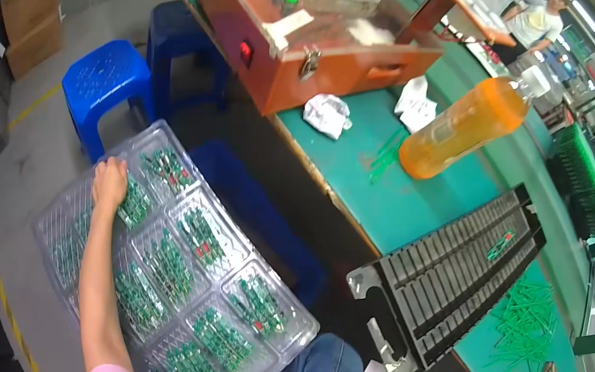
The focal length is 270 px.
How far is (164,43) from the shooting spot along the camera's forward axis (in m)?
0.748

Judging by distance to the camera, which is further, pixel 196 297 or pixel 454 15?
pixel 196 297

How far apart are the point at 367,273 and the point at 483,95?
22.4 cm

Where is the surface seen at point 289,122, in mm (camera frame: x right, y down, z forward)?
(-12, -79, 336)

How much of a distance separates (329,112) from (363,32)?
152 mm

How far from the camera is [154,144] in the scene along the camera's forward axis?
1.752ft

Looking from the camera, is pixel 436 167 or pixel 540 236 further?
pixel 540 236

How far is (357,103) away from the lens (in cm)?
37.7

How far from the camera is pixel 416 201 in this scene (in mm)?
341

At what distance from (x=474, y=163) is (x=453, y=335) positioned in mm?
309

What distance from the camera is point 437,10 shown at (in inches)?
11.80

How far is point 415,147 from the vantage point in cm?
32.2

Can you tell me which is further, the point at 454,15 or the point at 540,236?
the point at 540,236

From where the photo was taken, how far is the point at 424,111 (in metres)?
0.379

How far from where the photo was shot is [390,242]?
1.001ft

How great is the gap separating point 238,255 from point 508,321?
1.630ft

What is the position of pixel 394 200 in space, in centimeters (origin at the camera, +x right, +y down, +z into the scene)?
(12.2, 1.7, 33.0)

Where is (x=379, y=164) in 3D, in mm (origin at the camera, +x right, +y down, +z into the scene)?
(106, -29, 346)

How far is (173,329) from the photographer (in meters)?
0.405

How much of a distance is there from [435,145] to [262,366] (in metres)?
0.470

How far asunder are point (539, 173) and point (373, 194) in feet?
2.024
